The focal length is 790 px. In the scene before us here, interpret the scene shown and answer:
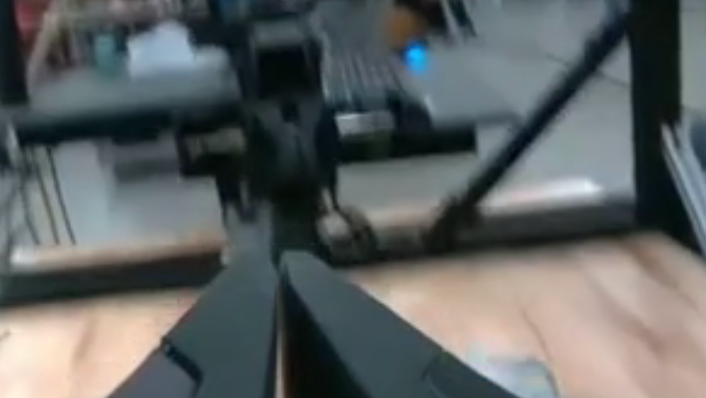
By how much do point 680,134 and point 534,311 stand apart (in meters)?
0.245

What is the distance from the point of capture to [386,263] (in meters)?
0.882

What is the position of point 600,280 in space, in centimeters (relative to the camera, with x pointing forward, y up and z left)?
(80.9, -7.5, -22.8)

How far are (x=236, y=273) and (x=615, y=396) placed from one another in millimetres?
600

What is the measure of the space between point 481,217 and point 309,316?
0.852 metres

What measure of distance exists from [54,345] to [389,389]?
0.720m

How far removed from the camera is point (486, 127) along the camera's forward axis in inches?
45.77

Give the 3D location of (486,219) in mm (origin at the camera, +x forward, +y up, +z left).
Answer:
(923, -21, -143)

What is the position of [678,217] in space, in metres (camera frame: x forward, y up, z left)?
(0.873, -0.016, -0.322)

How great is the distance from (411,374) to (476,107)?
117.3 centimetres

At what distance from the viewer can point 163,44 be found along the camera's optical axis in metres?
1.449

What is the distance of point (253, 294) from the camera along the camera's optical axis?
0.293ft

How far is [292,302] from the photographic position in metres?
0.090

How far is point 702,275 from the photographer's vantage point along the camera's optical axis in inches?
31.67

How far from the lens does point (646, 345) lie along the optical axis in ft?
2.307

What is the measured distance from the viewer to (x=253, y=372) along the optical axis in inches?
2.77

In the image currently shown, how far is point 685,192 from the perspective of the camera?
83.6cm
